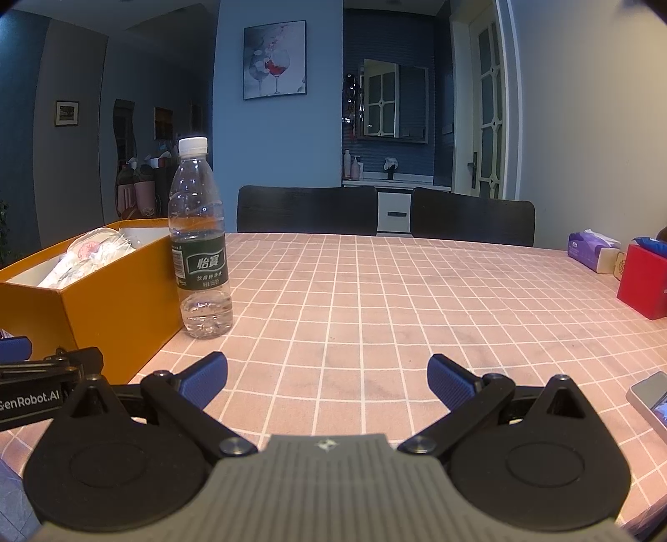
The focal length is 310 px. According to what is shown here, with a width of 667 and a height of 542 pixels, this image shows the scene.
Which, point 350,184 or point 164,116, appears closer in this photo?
point 350,184

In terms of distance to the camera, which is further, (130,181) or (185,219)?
(130,181)

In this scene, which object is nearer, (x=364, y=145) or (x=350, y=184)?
(x=350, y=184)

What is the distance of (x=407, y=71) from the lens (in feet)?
6.672

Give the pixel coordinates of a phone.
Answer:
[650,398]

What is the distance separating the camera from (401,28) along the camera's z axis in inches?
73.90

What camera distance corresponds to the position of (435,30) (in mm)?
1777

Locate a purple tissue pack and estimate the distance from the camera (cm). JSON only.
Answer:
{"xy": [592, 250], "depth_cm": 59.7}

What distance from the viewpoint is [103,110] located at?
1.707 meters

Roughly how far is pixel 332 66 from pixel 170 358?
1993 mm

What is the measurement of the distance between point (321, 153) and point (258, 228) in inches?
48.68

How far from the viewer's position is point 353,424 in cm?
21.4

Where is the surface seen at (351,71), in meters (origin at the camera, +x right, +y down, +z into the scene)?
(0.133, -1.640, 2.046)

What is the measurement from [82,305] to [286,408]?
182 millimetres

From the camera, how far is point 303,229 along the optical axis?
0.826 metres

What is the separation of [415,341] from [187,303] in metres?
0.242

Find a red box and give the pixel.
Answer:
(644, 284)

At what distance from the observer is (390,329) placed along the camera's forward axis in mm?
346

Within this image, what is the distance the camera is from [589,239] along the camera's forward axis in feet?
2.036

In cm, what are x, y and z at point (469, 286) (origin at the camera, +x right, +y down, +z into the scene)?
(21.9, 0.9, 47.5)
